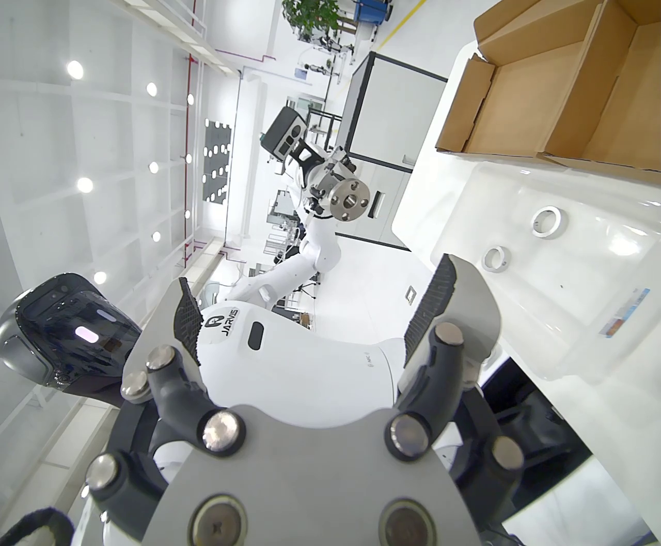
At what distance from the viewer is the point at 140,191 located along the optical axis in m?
4.550

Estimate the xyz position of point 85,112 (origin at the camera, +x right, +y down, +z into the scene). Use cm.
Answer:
(-316.8, -211.2, 321.1)

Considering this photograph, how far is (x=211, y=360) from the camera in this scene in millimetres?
374

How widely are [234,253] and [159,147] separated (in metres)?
2.904

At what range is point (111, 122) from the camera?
3.639 meters

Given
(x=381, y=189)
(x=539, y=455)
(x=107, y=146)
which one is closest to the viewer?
(x=539, y=455)

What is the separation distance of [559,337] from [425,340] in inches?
15.53

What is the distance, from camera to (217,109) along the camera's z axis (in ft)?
18.000

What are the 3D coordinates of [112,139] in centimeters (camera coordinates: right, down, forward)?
(-319.0, -197.9, 375.2)

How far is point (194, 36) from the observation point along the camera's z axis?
3.882 m

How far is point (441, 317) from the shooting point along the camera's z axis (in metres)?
0.077

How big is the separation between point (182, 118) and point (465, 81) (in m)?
6.391

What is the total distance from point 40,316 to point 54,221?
165.01 inches

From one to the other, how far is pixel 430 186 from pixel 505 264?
0.401 metres

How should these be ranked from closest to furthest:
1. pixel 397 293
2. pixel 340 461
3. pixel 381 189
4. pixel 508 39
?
pixel 340 461 < pixel 508 39 < pixel 381 189 < pixel 397 293

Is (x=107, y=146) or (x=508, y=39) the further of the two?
(x=107, y=146)

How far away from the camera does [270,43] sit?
4818 mm

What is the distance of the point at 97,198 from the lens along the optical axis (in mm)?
3740

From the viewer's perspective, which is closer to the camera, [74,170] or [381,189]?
[381,189]

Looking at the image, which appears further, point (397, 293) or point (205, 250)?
point (205, 250)

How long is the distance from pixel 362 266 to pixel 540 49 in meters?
3.240

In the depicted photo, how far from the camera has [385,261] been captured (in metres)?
2.880

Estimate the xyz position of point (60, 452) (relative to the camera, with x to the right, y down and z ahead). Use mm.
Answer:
(-3604, 2628, 3182)
